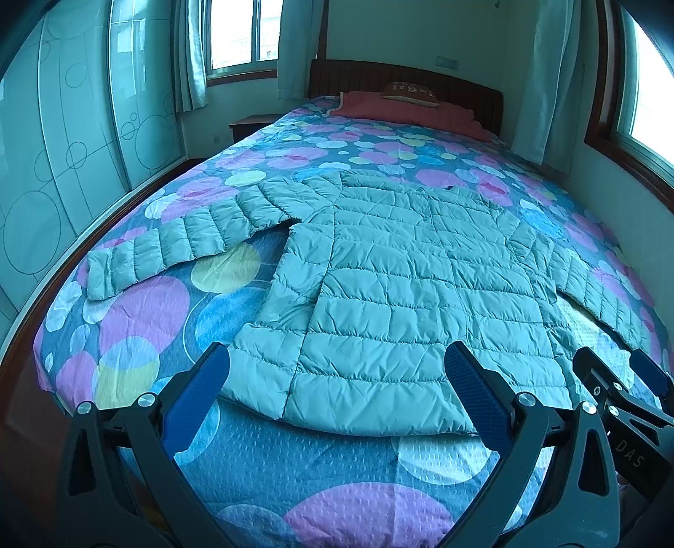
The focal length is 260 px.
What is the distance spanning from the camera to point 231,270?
0.338 meters

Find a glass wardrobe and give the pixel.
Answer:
[63,160]

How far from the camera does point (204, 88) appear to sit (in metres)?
1.607

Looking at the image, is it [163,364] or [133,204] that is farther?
[133,204]

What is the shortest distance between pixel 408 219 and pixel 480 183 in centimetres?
39.1

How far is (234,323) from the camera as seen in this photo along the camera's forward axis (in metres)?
0.277

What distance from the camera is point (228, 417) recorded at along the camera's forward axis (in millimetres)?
193

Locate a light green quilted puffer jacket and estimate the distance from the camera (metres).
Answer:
[404, 278], 0.323 metres

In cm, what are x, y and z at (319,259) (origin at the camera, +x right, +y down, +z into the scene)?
(-2.3, -1.7, 33.2)

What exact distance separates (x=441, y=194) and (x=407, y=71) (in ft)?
5.041

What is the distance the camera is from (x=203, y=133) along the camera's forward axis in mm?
1928

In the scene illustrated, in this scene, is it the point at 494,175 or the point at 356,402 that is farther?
the point at 494,175

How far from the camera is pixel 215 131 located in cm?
191.2

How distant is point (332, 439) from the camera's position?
0.600 ft

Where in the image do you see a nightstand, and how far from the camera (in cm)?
(249,124), 154.6 cm

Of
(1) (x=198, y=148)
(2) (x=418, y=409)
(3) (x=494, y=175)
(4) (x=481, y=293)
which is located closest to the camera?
(2) (x=418, y=409)

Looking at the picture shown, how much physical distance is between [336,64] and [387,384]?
78.87 inches

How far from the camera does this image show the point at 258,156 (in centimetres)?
68.4

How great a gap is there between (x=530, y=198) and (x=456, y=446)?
0.774 metres

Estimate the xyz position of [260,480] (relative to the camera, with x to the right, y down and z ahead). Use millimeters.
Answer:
(-61, 162, 149)
